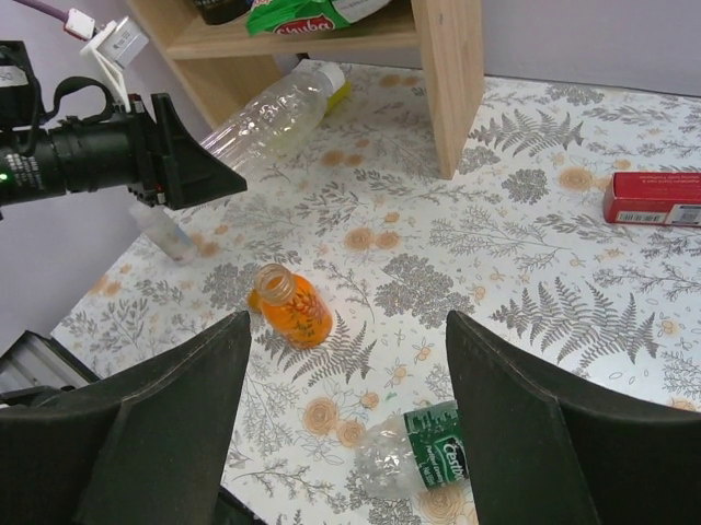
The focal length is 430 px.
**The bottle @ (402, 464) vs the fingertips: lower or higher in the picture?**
lower

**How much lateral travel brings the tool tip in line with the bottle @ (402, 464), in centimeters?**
right 4.7

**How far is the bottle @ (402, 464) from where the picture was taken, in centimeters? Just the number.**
38.3

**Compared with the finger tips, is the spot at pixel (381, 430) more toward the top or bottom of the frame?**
bottom

